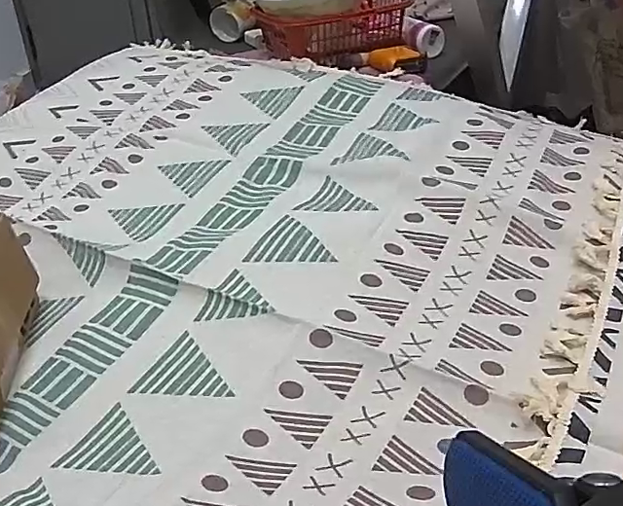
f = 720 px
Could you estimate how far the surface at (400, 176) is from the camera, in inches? 28.3 in.
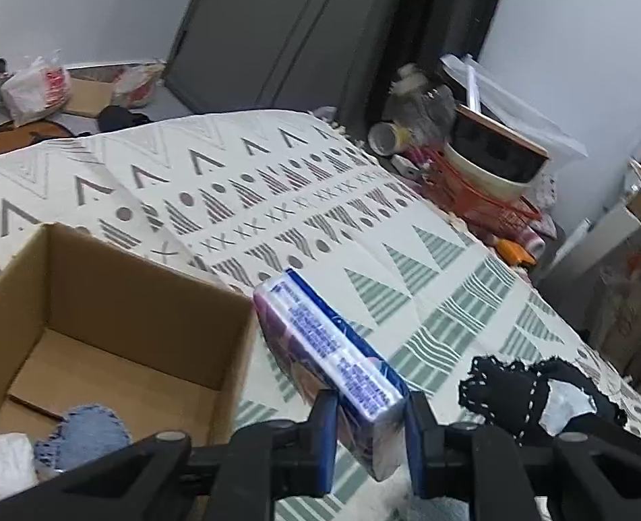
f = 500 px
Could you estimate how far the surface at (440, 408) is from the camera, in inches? 16.8 in.
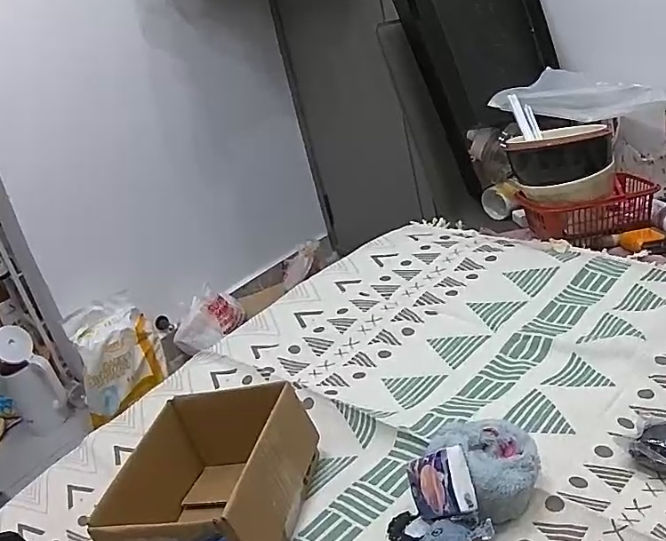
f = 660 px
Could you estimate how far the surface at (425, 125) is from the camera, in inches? 46.2 in.
